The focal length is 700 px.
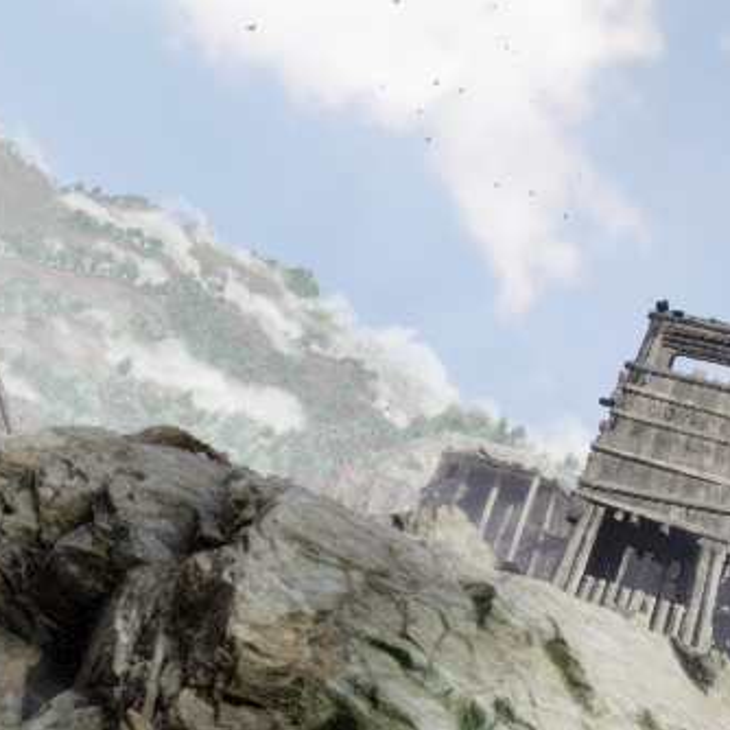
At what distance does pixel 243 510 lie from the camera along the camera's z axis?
10.8 metres

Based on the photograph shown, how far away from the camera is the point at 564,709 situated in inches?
285

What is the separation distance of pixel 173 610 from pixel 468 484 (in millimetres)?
32226

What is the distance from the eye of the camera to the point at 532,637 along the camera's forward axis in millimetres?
8374

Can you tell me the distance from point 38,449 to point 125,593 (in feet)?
17.1

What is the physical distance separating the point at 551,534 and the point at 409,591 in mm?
29689

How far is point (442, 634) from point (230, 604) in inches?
99.1

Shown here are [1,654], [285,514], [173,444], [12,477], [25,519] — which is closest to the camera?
[285,514]

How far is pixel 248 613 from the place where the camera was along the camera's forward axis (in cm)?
751

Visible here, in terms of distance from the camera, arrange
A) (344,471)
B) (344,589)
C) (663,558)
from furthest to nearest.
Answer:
(344,471) → (663,558) → (344,589)

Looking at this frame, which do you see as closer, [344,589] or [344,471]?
[344,589]

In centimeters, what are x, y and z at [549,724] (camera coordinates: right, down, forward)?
(200, 391, 702)

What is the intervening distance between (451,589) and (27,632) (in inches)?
280

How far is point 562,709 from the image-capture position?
23.7ft

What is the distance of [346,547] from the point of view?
357 inches

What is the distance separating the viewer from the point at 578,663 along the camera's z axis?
782 cm

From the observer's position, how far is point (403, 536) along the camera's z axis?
10.5m

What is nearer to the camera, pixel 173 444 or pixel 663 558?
pixel 173 444

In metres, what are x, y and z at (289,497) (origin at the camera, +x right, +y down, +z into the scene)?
(-0.99, 1.95, 9.96)

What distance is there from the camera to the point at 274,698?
24.3 ft

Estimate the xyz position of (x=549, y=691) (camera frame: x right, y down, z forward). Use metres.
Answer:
(2.12, 3.77, 7.46)

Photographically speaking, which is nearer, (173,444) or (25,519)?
(25,519)

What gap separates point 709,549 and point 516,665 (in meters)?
8.80
